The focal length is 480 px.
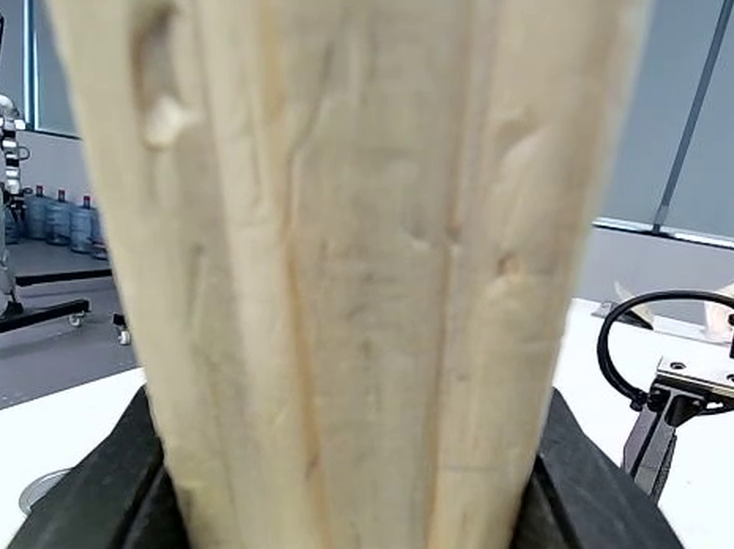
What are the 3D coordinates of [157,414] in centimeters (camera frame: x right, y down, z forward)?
(-2.5, 1.7, 5.6)

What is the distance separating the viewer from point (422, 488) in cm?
5.8

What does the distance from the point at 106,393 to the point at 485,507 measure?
458 mm

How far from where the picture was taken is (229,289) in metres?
0.050

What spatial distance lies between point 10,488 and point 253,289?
0.354 metres

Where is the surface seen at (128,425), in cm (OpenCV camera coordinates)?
(-3.3, 2.1, 6.5)

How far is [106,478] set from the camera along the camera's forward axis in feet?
0.186

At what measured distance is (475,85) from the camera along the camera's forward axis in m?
0.044

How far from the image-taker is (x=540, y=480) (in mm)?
58

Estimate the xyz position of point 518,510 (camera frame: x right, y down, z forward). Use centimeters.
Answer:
(2.0, 3.1, 6.0)

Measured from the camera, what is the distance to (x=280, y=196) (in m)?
0.047

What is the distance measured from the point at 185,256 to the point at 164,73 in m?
0.017

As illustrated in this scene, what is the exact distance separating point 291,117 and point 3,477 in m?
0.378

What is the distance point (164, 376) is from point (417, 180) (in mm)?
35

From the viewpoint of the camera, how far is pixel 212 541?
6.1 cm

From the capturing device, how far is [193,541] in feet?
0.202

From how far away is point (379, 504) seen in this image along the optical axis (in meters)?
0.059
